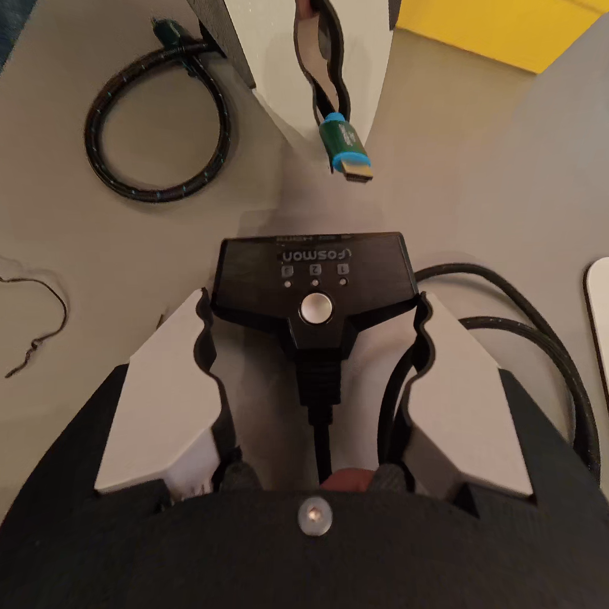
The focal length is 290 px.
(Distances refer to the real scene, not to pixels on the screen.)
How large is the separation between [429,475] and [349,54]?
16.5cm

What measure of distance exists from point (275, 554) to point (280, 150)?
0.214m

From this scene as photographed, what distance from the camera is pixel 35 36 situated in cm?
19.4

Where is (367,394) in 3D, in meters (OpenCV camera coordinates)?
(0.037, 0.053, 0.164)

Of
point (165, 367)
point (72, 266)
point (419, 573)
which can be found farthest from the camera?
point (72, 266)

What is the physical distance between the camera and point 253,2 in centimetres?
11.8

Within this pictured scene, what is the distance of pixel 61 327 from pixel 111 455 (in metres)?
0.120

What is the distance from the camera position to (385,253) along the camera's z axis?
0.454 ft

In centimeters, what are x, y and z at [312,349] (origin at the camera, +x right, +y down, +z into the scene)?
(0.4, 2.1, 12.9)

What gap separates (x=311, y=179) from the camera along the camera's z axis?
20.0cm

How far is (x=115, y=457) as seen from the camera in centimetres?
6.2

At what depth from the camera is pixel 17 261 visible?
155 mm

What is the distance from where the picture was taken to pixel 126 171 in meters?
0.179

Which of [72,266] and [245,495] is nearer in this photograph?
[245,495]

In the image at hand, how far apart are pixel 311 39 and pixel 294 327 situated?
0.793 ft

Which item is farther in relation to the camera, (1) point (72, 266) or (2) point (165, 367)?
(1) point (72, 266)

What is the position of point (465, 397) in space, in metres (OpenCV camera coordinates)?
(0.043, 0.025, 0.074)

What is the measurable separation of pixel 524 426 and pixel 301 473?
114mm

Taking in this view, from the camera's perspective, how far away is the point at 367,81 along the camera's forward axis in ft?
0.460

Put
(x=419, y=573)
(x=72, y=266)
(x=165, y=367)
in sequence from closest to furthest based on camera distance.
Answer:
(x=419, y=573), (x=165, y=367), (x=72, y=266)

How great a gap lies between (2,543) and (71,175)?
0.610ft

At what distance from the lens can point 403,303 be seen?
0.136 meters

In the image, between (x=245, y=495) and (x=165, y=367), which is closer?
(x=245, y=495)
